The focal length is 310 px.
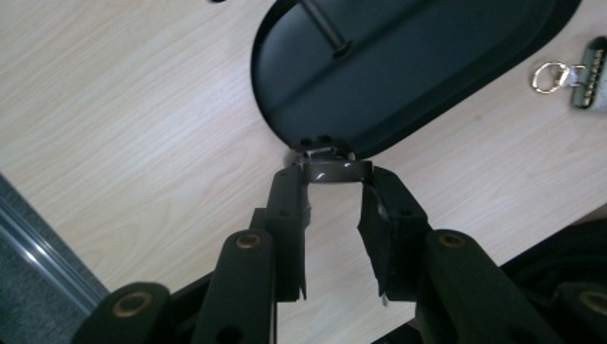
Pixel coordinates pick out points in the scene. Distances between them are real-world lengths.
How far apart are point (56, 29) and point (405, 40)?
1.007 ft

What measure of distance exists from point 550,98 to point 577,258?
212 millimetres

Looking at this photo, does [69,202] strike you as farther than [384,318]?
No

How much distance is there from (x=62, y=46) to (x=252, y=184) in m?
0.206

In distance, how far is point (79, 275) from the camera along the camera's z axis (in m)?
1.081

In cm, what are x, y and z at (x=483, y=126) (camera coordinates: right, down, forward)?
(17.3, -4.4, 29.7)

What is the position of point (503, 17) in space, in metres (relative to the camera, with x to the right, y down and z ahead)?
(0.178, -0.138, 0.275)

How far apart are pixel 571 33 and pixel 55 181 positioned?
19.79 inches

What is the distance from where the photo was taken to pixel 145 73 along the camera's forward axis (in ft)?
0.913

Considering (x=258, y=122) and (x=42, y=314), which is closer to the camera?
(x=258, y=122)

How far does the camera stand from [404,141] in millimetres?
298

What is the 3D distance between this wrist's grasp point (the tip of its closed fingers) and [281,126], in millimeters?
186

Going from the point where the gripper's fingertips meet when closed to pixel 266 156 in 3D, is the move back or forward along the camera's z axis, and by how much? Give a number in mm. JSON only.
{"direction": "forward", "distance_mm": 183}

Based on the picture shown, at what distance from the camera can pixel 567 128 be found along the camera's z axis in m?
0.300

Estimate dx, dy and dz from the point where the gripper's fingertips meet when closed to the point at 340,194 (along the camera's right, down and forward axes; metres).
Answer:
(0.026, 0.014, 0.193)

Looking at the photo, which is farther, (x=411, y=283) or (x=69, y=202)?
(x=69, y=202)

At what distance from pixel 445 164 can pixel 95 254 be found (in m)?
0.362

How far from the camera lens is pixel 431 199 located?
311mm

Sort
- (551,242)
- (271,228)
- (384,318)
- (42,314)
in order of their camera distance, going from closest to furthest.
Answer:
(271,228) → (384,318) → (551,242) → (42,314)

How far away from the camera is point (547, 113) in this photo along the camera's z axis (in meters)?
0.296

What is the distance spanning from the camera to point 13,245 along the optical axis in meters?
1.042

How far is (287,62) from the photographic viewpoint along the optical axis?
10.94 inches

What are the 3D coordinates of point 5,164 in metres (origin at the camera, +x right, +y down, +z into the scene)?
(-0.282, -0.008, 0.291)

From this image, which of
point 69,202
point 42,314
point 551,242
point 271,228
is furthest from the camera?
point 42,314

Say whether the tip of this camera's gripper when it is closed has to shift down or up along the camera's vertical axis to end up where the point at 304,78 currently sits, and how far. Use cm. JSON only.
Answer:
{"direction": "up", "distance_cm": 9.3}

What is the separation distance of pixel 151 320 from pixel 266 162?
0.818 feet

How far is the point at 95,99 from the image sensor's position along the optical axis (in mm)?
281
